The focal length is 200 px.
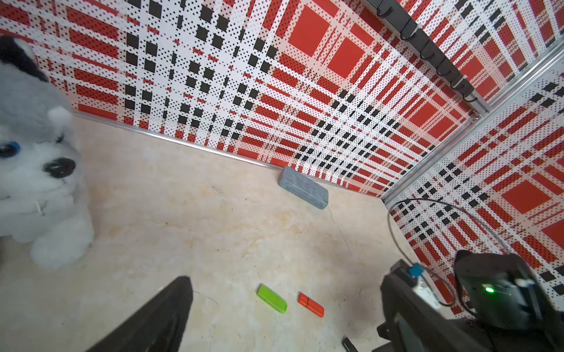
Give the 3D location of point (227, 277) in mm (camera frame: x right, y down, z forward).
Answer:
(-100, 170, 345)

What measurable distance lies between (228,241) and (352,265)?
327mm

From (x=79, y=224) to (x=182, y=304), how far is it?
0.874 ft

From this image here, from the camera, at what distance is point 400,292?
7.9 cm

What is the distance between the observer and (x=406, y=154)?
78.1 cm

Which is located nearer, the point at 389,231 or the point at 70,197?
the point at 70,197

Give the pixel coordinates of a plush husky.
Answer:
(37, 170)

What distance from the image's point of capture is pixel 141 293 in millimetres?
274

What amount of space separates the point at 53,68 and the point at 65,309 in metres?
0.414

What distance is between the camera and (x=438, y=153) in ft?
2.567

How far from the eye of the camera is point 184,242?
1.144ft

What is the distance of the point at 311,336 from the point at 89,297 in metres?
0.333

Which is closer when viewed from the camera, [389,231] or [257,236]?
[257,236]

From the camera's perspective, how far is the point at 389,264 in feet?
1.963

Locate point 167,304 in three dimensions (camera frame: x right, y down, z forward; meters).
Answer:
(-0.047, 0.048, 0.079)

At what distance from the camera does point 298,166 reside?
719mm

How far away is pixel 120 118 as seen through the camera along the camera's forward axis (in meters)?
0.472

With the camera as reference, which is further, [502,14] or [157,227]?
[502,14]
